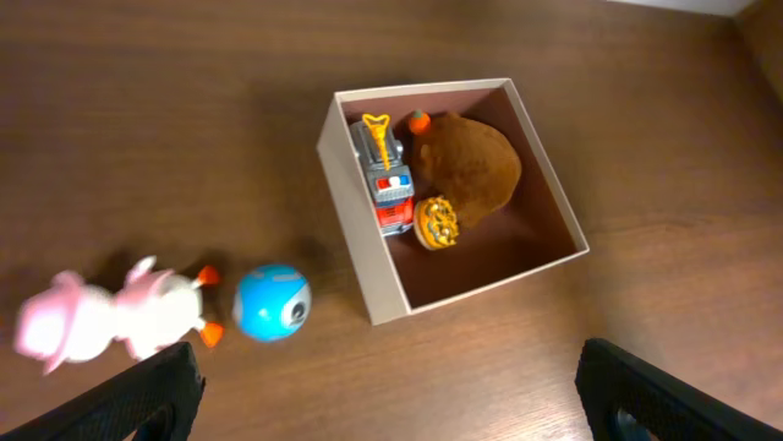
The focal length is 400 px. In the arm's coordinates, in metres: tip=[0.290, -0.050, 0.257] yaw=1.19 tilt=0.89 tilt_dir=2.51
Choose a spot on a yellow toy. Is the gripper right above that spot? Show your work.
Yellow toy: at (436, 227)
Going straight down, the gripper lands at: (295, 378)
Offset right in the image ≈ 0.115 m
Offset up in the image ≈ 0.135 m
Image right, in the arm's axes = (cos(yaw), sin(yaw)) = (cos(1.19), sin(1.19)) = (0.372, 0.928)
Image up, in the arm's axes = (-sin(yaw), cos(yaw)) = (-0.928, 0.372)
Move = offset right × image right + offset up × image up = 0.115 × (0.372, 0.928) + 0.135 × (-0.928, 0.372) = (-0.083, 0.157) m
New position = tip + move = (0.290, -0.050) + (-0.083, 0.157) = (0.207, 0.107) m
Length of the move = √((-0.083)² + 0.157²) = 0.178 m
Lined up (within 0.02 m)? 0.178 ≥ 0.02, so no
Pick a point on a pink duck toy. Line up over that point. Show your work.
Pink duck toy: at (75, 319)
Going straight down, the gripper lands at: (295, 378)
Offset right in the image ≈ -0.149 m
Offset up in the image ≈ 0.032 m
Image right, in the arm's axes = (cos(yaw), sin(yaw)) = (cos(1.19), sin(1.19)) = (0.372, 0.928)
Image up, in the arm's axes = (-sin(yaw), cos(yaw)) = (-0.928, 0.372)
Move = offset right × image right + offset up × image up = -0.149 × (0.372, 0.928) + 0.032 × (-0.928, 0.372) = (-0.085, -0.126) m
New position = tip + move = (0.290, -0.050) + (-0.085, -0.126) = (0.205, -0.176) m
Length of the move = √((-0.085)² + (-0.126)²) = 0.152 m
Lined up before the move (within 0.02 m)? 0.152 ≥ 0.02, so no
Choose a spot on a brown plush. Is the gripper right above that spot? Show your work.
Brown plush: at (466, 159)
Going straight down, the gripper lands at: (295, 378)
Offset right in the image ≈ 0.133 m
Offset up in the image ≈ 0.194 m
Image right, in the arm's axes = (cos(yaw), sin(yaw)) = (cos(1.19), sin(1.19)) = (0.372, 0.928)
Image up, in the arm's axes = (-sin(yaw), cos(yaw)) = (-0.928, 0.372)
Move = offset right × image right + offset up × image up = 0.133 × (0.372, 0.928) + 0.194 × (-0.928, 0.372) = (-0.131, 0.196) m
New position = tip + move = (0.290, -0.050) + (-0.131, 0.196) = (0.159, 0.146) m
Length of the move = √((-0.131)² + 0.196²) = 0.236 m
Lined up (within 0.02 m)? 0.236 ≥ 0.02, so no
